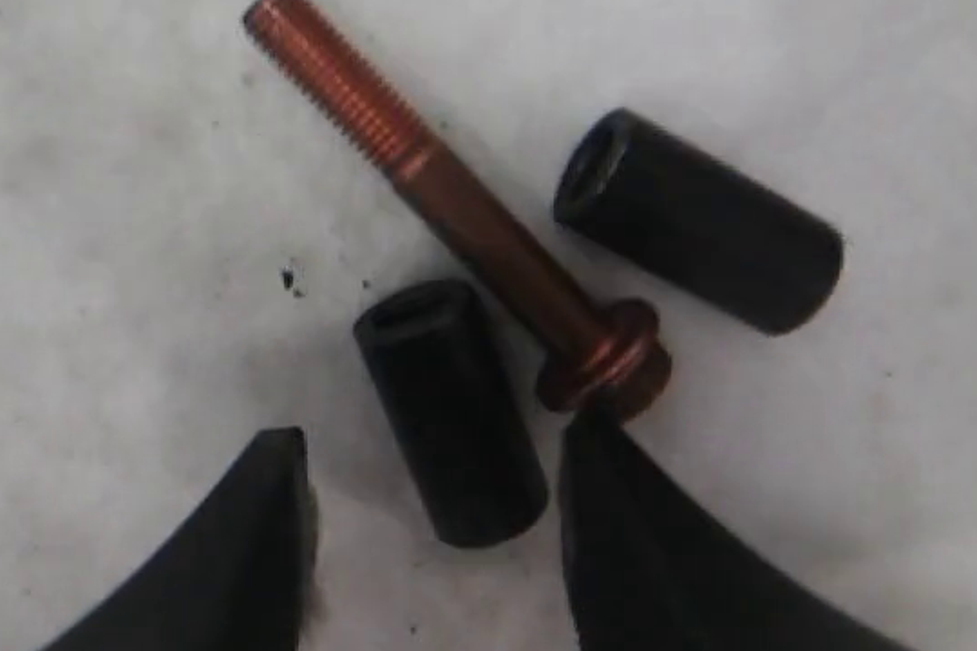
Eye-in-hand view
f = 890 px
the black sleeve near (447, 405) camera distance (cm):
10.7
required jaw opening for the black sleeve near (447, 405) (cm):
1.6
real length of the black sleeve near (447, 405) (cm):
3.4
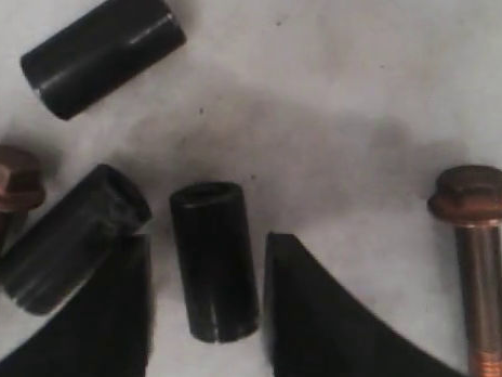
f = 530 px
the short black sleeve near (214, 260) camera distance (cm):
12.1
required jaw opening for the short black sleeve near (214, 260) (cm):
1.7
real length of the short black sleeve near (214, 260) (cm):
3.7
